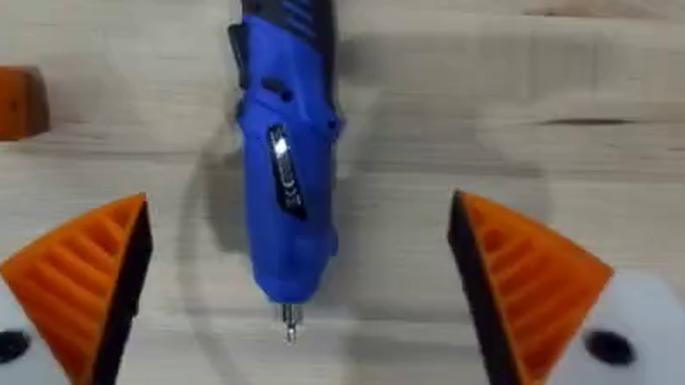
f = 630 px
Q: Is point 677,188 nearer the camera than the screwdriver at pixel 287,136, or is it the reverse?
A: screwdriver at pixel 287,136
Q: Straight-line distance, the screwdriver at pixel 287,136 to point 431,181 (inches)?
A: 3.8
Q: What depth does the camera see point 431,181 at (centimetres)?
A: 36.6
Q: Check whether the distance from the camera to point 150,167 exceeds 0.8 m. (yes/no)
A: No.
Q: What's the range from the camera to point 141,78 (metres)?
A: 0.347
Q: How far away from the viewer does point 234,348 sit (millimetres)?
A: 372
